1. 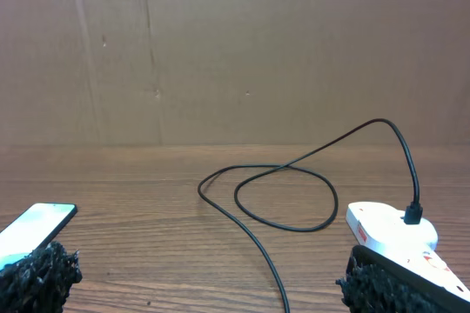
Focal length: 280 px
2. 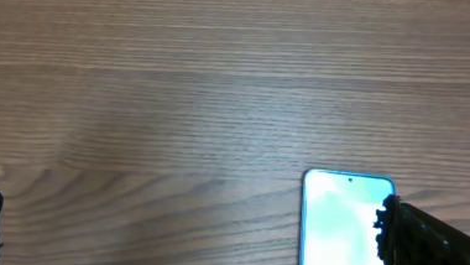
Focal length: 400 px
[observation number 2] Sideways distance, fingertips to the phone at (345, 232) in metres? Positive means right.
+0.123

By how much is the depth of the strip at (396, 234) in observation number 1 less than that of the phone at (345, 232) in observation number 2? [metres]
0.043

